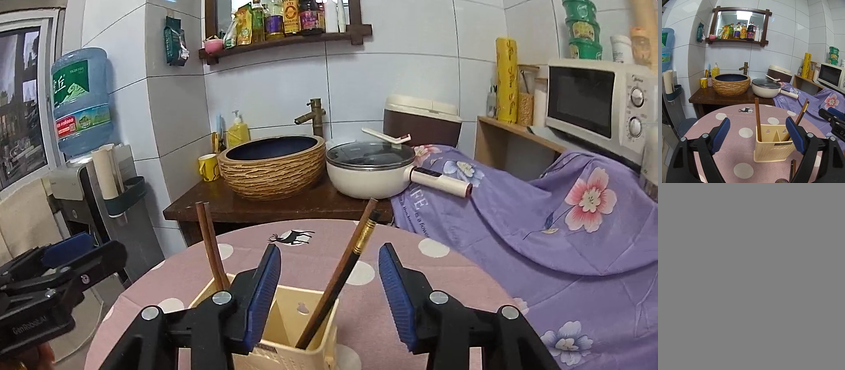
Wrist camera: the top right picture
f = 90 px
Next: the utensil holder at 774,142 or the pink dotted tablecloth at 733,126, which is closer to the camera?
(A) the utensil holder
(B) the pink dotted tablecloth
(A)

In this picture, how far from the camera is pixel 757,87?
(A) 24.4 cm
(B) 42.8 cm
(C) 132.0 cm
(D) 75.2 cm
(D)

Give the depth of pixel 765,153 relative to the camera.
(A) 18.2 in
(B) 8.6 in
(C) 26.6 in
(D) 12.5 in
(B)

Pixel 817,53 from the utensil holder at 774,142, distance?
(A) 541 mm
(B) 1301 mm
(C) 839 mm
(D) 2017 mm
(B)

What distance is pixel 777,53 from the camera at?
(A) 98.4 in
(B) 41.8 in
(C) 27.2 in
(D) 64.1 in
(B)

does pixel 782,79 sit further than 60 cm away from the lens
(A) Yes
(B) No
(A)

